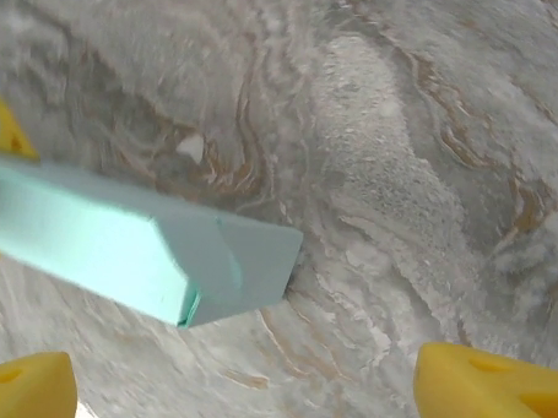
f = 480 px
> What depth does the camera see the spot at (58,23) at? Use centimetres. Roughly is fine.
38 centimetres
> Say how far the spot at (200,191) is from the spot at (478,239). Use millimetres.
162 millimetres
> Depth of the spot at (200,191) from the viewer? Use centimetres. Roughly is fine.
30 centimetres
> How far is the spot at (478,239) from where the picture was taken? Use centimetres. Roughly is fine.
26 centimetres
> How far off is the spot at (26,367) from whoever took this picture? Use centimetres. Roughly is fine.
8 centimetres
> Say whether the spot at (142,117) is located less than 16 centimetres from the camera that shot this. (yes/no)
no
